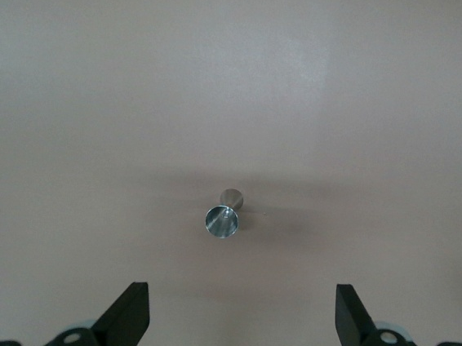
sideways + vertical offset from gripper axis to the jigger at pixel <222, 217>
4.9 centimetres to the left, 2.8 centimetres down

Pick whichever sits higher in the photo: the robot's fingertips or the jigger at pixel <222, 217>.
the jigger at pixel <222, 217>

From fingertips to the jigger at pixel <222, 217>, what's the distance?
28.0 centimetres

